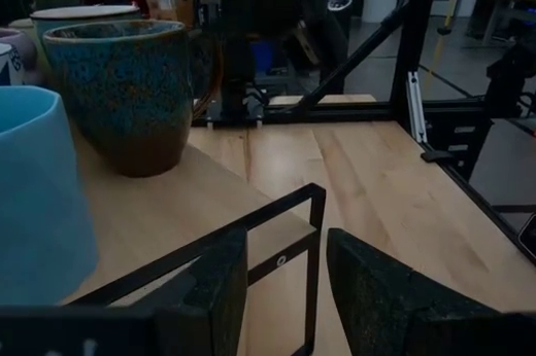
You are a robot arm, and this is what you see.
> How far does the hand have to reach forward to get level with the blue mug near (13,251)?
0.032 metres
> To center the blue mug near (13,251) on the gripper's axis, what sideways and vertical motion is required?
0.121 metres left, 0.022 metres down
